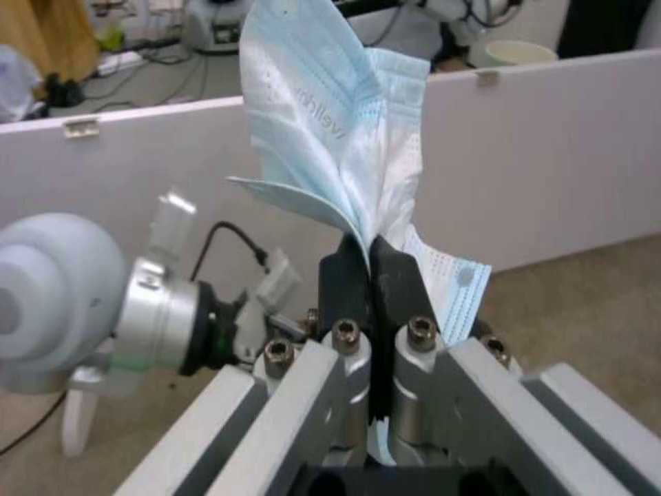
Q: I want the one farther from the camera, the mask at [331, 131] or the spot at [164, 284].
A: the spot at [164, 284]
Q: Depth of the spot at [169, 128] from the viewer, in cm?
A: 52.5cm
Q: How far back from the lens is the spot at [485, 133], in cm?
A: 67.8cm
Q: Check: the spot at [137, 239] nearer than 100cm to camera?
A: yes
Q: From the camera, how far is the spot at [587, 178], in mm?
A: 807mm
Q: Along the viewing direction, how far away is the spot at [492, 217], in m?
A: 0.789m
